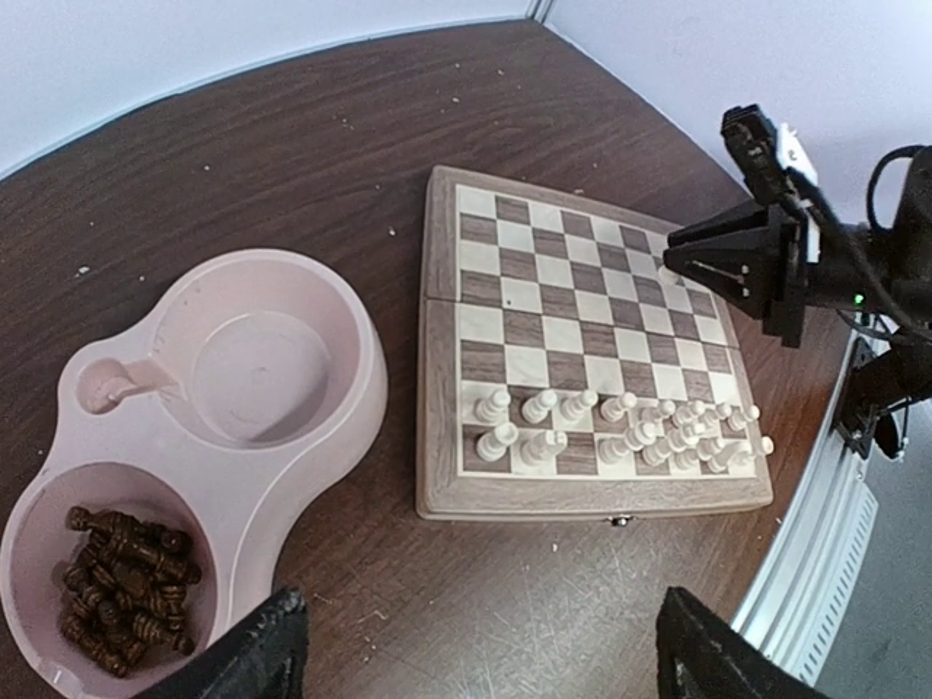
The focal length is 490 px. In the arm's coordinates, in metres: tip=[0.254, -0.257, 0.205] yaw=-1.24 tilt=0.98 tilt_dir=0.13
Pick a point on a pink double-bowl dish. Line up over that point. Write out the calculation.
Pink double-bowl dish: at (211, 418)
Where the gripper would land: (388, 616)
Error right in the picture: about -0.118 m
Error up in the picture: about 0.102 m
Picture right, in the arm's axes = (cos(yaw), sin(yaw)) = (cos(-1.24), sin(-1.24)) = (0.325, -0.946)
Picture up, in the arm's axes = (-sin(yaw), cos(yaw)) = (0.946, 0.325)
Move = error right * picture right + error up * picture up = -0.118 * (0.325, -0.946) + 0.102 * (0.946, 0.325) = (0.058, 0.145) m
Goal = tip + move = (0.254, -0.257) + (0.058, 0.145) = (0.312, -0.112) m
Distance to move = sqrt(0.058^2 + 0.145^2) = 0.156 m
Lined up to begin with (within 0.02 m)? 0.156 >= 0.02, so no
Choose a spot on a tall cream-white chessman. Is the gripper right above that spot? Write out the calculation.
Tall cream-white chessman: at (492, 443)
Where the gripper would land: (388, 616)
Error right in the picture: about 0.050 m
Error up in the picture: about 0.100 m
Picture right, in the arm's axes = (cos(yaw), sin(yaw)) = (cos(-1.24), sin(-1.24)) = (0.325, -0.946)
Picture up, in the arm's axes = (-sin(yaw), cos(yaw)) = (0.946, 0.325)
Move = error right * picture right + error up * picture up = 0.050 * (0.325, -0.946) + 0.100 * (0.946, 0.325) = (0.111, -0.015) m
Goal = tip + move = (0.254, -0.257) + (0.111, -0.015) = (0.365, -0.272) m
Distance to move = sqrt(0.111^2 + (-0.015)^2) = 0.112 m
Lined up (within 0.02 m)? 0.112 >= 0.02, so no
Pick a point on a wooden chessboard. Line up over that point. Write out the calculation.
Wooden chessboard: at (545, 297)
Where the gripper would land: (388, 616)
Error right in the picture: about 0.095 m
Error up in the picture: about 0.223 m
Picture right, in the arm's axes = (cos(yaw), sin(yaw)) = (cos(-1.24), sin(-1.24)) = (0.325, -0.946)
Picture up, in the arm's axes = (-sin(yaw), cos(yaw)) = (0.946, 0.325)
Move = error right * picture right + error up * picture up = 0.095 * (0.325, -0.946) + 0.223 * (0.946, 0.325) = (0.242, -0.017) m
Goal = tip + move = (0.254, -0.257) + (0.242, -0.017) = (0.496, -0.274) m
Distance to move = sqrt(0.242^2 + (-0.017)^2) = 0.243 m
Lined up to begin with (within 0.02 m)? 0.243 >= 0.02, so no
